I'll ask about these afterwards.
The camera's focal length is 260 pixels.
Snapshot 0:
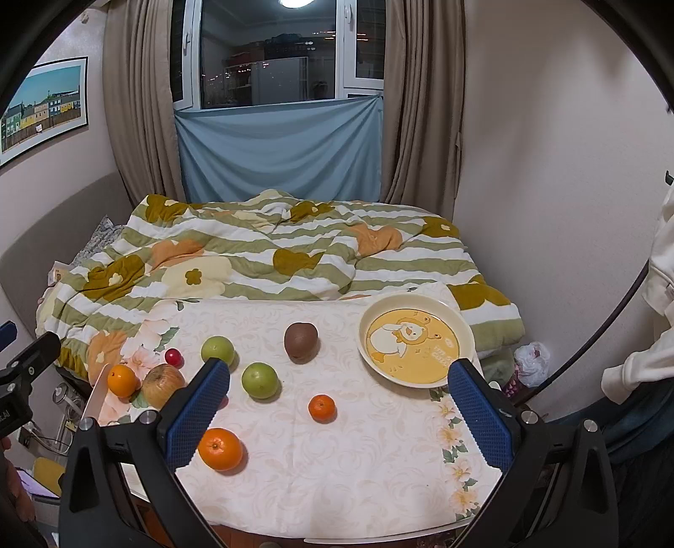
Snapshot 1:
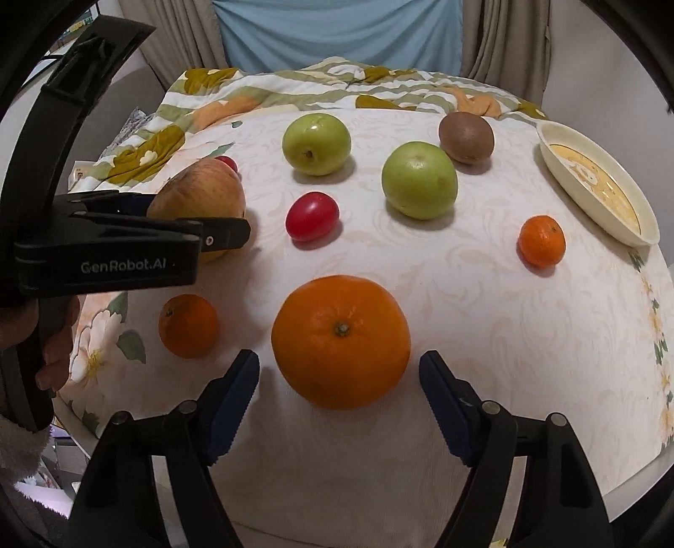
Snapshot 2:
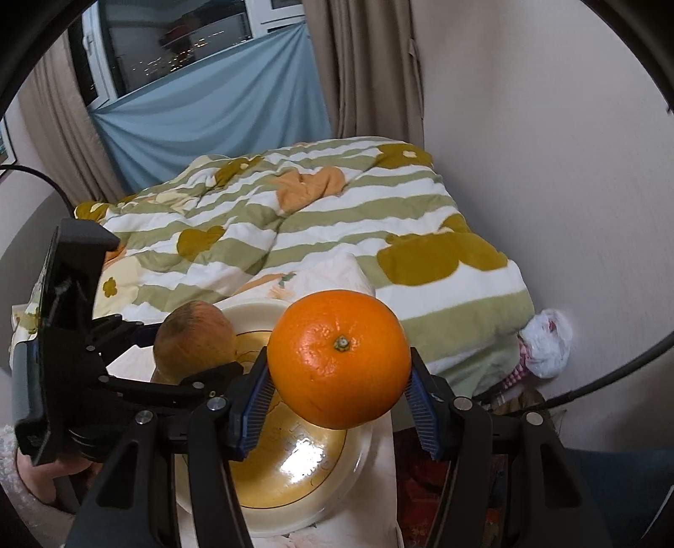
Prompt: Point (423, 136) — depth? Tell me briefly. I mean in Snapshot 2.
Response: Roughly 1.003 meters.

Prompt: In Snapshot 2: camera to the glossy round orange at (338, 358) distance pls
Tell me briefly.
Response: Depth: 0.085 meters.

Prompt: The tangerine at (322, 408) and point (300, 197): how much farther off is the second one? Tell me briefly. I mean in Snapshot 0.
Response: By about 1.281 meters.

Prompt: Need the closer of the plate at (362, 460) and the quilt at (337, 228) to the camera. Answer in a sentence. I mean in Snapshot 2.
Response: That would be the plate.

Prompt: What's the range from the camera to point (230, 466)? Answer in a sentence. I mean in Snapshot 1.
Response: I'd say 0.103 meters.

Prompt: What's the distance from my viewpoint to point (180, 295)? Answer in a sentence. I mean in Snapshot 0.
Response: It's 0.766 meters away.

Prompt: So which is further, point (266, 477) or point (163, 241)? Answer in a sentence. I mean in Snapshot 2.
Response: Point (163, 241) is farther.

